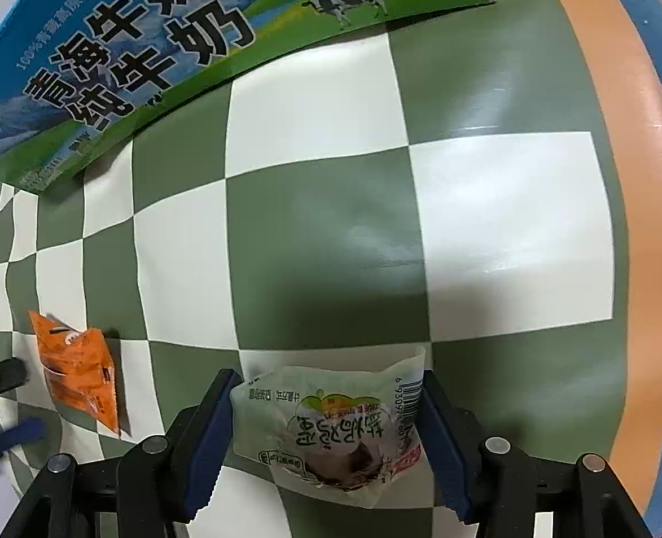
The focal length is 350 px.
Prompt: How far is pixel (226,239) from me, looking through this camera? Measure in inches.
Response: Roughly 6.0 in.

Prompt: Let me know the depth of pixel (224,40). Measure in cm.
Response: Somewhere near 12.1 cm.

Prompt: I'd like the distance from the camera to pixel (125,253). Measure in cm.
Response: Estimated at 18.7 cm.

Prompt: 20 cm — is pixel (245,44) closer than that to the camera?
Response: yes

